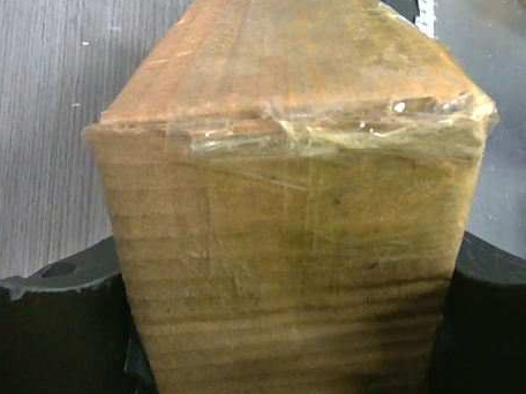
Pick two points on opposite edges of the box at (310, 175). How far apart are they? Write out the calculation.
Real span ≈ 5.0 cm
Opposite edges: (102, 177), (477, 174)
Apparent span = √((477 - 102)² + (177 - 174)²) = 375 px
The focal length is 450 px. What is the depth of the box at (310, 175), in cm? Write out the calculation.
Depth = focal length · real span / apparent span = 450 · 5.0 / 375 = 6.0 cm
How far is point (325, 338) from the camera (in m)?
0.072
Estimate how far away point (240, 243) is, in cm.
6.3
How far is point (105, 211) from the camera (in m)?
0.251
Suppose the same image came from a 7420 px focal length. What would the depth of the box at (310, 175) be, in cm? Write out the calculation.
Depth = focal length · real span / apparent span = 7420 · 5.0 / 375 = 98.9 cm
